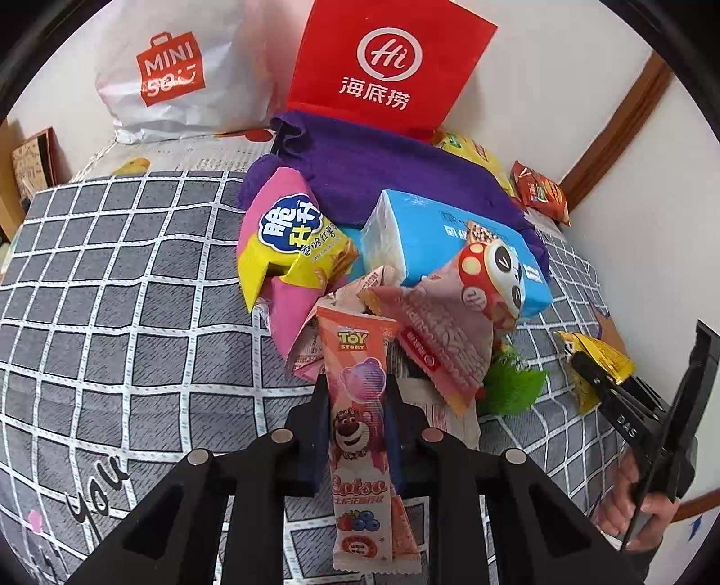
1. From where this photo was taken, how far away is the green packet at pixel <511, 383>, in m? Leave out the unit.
0.149
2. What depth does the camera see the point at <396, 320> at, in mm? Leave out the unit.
131
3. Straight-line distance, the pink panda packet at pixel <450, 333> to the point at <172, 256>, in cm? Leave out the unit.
19.1
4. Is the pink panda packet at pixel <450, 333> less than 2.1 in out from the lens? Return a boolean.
False
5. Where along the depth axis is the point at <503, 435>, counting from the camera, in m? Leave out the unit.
0.169
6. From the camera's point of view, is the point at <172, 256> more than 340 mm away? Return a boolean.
False
